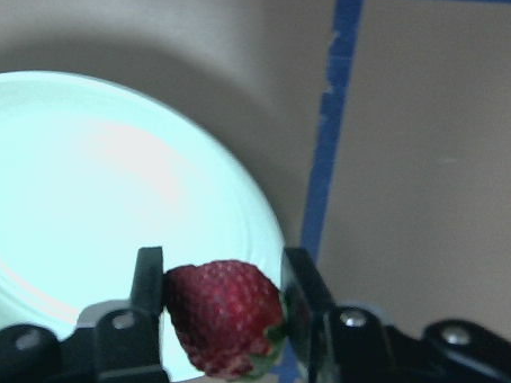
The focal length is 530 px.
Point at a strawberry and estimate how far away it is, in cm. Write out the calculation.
Position in the image: (224, 306)
Endpoints: (217, 260), (235, 378)
Span in pixels = √((235 − 217)² + (378 − 260)²) = 119 px
Actual span ≈ 3.0 cm
Depth = focal length × actual span ÷ span in pixels = 530 × 3.0 ÷ 119 = 13.4 cm
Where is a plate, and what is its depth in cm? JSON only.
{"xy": [34, 178], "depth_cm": 26.3}
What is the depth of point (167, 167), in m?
0.244
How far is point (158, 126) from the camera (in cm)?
22.6
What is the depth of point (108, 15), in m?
0.218
